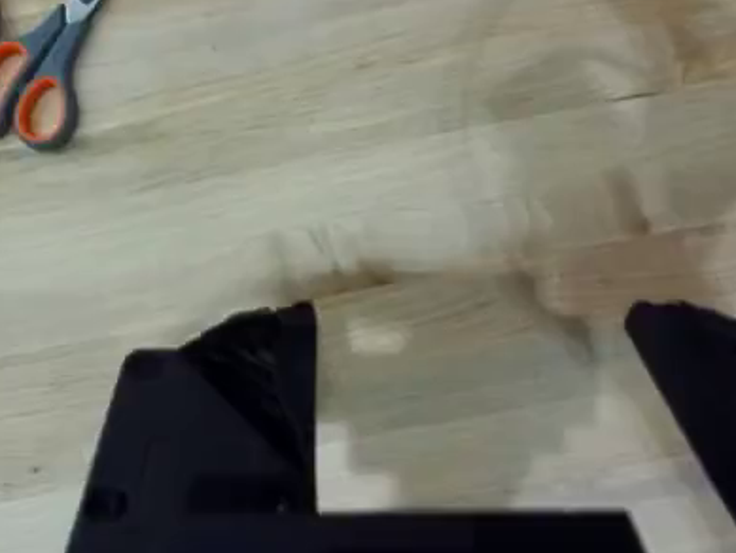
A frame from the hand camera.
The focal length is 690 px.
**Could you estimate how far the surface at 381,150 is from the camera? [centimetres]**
Approximately 45.2 cm

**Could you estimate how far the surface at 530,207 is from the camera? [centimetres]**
Approximately 45.1 cm

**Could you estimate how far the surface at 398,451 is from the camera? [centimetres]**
Approximately 43.5 cm

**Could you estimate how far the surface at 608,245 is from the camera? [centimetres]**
Approximately 45.0 cm

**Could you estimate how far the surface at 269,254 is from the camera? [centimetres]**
Approximately 44.5 cm

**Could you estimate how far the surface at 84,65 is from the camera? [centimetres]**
Approximately 45.4 cm

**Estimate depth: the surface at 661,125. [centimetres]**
Approximately 45.7 cm

